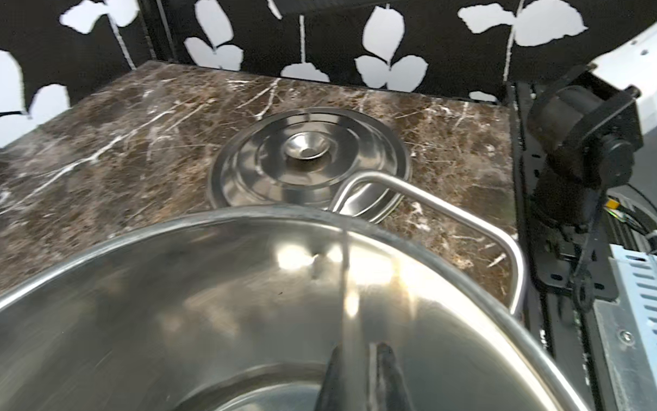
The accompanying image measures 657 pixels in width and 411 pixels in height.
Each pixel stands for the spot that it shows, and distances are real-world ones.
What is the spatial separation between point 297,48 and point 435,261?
65.3cm

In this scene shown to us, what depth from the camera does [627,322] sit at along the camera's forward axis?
0.307 meters

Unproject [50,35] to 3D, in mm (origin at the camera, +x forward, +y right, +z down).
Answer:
(616, -452, -265)

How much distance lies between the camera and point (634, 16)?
1.593ft

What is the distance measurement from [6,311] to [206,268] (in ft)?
0.248

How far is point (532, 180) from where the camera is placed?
16.41 inches

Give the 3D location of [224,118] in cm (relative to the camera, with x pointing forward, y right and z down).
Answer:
(58.8, -16.2, -13.3)

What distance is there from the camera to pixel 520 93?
58.1cm

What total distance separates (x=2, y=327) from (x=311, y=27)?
2.091ft

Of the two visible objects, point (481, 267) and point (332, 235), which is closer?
point (332, 235)

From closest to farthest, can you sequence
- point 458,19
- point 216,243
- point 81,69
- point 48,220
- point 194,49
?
point 216,243
point 48,220
point 458,19
point 81,69
point 194,49

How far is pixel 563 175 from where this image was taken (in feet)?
1.077

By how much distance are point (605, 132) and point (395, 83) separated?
1.508 ft

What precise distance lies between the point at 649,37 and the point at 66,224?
0.607 metres

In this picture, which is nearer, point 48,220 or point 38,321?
point 38,321

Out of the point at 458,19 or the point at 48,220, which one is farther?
the point at 458,19

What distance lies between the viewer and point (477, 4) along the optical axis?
1.810ft

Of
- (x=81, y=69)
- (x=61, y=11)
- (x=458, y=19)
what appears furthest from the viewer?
(x=81, y=69)

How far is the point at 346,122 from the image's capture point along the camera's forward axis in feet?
1.753

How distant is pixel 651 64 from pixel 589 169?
0.302ft

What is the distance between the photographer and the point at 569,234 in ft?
1.173

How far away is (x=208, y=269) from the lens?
0.195 m

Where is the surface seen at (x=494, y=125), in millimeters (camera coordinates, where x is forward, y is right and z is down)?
(523, 254, -115)
